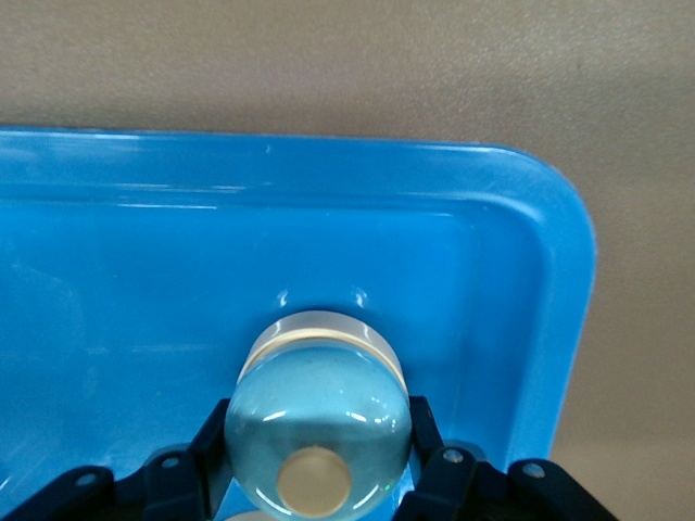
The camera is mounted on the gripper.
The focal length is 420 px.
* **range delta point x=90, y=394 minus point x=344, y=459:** 44 millimetres.
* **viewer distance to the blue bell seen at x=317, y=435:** 116 millimetres.
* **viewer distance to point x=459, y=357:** 156 millimetres.
